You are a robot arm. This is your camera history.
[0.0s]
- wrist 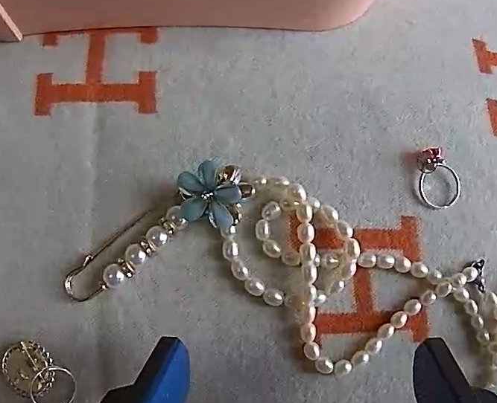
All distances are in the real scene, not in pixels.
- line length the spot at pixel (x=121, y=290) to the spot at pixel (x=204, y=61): 84 millimeters
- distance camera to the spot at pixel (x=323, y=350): 144 millimeters
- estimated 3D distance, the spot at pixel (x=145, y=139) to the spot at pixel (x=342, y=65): 75 millimeters
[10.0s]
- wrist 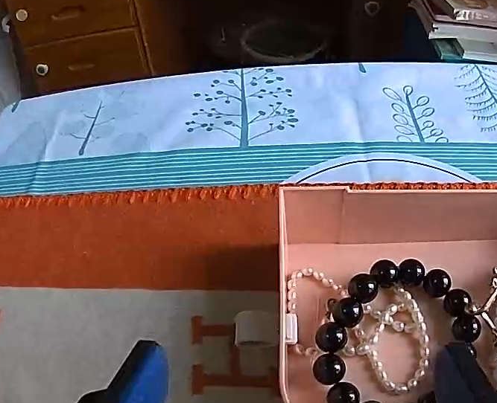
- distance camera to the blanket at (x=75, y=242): 283 millimeters
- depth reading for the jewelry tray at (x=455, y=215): 234 millimeters
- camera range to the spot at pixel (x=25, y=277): 269 millimeters
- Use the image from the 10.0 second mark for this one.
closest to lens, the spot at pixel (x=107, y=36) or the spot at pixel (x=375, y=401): the spot at pixel (x=375, y=401)
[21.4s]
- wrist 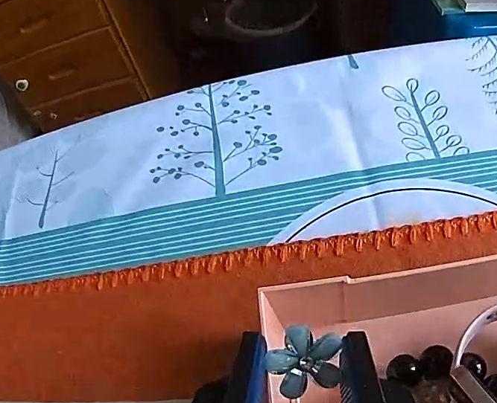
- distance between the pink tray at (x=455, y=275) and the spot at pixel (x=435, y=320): 36 millimeters
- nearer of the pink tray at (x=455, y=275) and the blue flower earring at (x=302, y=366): the blue flower earring
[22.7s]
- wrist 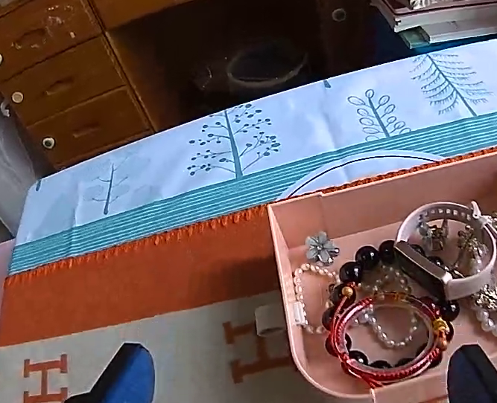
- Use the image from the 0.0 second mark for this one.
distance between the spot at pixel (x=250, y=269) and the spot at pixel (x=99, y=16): 103 millimeters
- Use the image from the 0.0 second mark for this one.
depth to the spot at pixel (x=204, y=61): 158 millimeters
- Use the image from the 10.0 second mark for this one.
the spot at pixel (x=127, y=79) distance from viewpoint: 1132 millimeters
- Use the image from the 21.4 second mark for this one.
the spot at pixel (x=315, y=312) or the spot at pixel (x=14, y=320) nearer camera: the spot at pixel (x=315, y=312)
